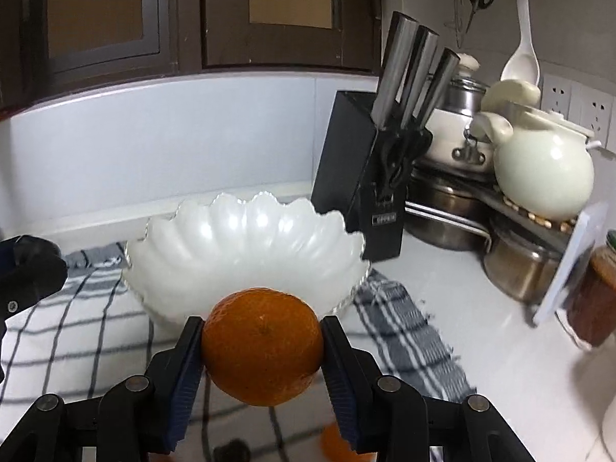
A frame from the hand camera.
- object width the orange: 42 millimeters
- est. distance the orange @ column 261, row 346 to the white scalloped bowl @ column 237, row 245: 363 millimeters
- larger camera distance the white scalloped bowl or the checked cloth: The white scalloped bowl
